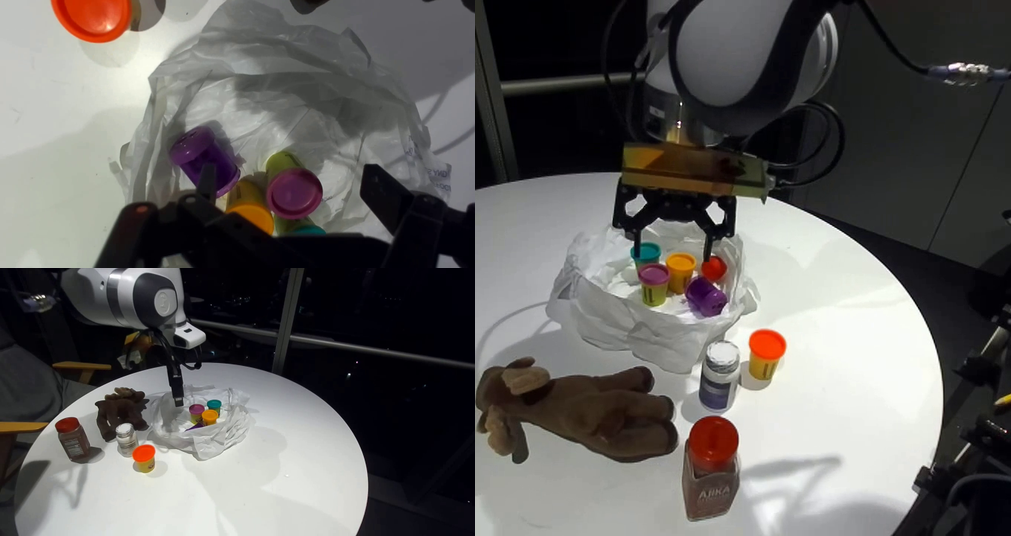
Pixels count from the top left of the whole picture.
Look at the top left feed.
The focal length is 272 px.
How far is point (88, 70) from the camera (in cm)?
24.8
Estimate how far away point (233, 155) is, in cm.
27.6
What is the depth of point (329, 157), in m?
0.289
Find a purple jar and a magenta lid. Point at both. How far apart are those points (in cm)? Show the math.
Purple jar: at (207, 156), depth ≈ 24.3 cm
Magenta lid: at (295, 194), depth ≈ 24.4 cm
Gap across the image ≈ 8.5 cm
Depth gap = 24.4 - 24.3 = 0.1 cm
Distance = √(gap across the image² + depth gap²) = √(8.5² + 0.1²) = 8.5 cm
